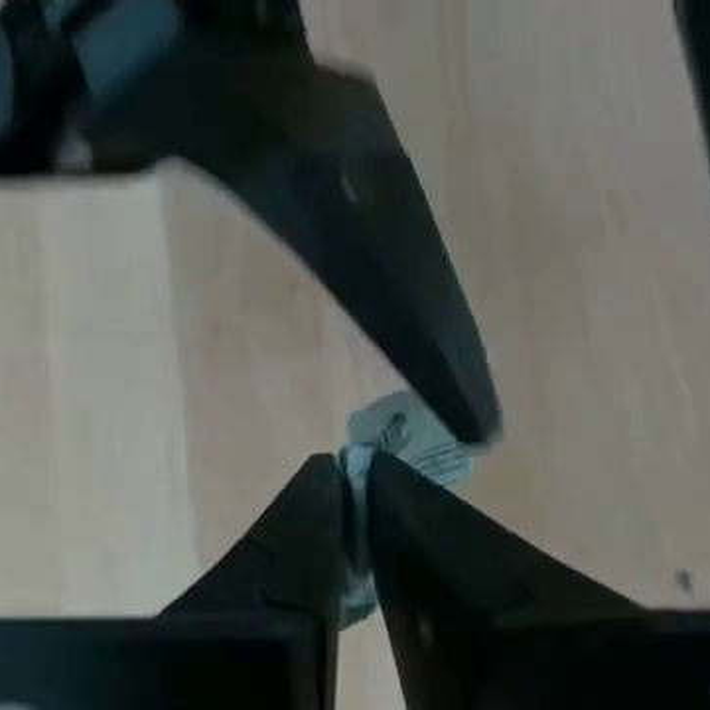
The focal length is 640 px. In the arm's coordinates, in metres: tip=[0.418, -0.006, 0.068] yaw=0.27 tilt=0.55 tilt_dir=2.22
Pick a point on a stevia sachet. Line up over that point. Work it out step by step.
Stevia sachet: pixel (397, 438)
Spot straight below the gripper: (383, 469)
Offset right in the picture ≈ 0.009 m
Offset up in the picture ≈ 0.006 m
Picture right, in the arm's axes = (cos(yaw), sin(yaw)) = (cos(0.27), sin(0.27)) = (0.964, 0.267)
Picture up, in the arm's axes = (-sin(yaw), cos(yaw)) = (-0.267, 0.964)
Move = offset right × picture right + offset up × picture up = 0.009 × (0.964, 0.267) + 0.006 × (-0.267, 0.964) = (0.007, 0.008) m
New position = tip + move = (0.418, -0.006) + (0.007, 0.008) = (0.425, 0.002) m
Length of the move = √(0.007² + 0.008²) = 0.011 m
Lined up already (within 0.02 m)? 0.011 < 0.02, so yes
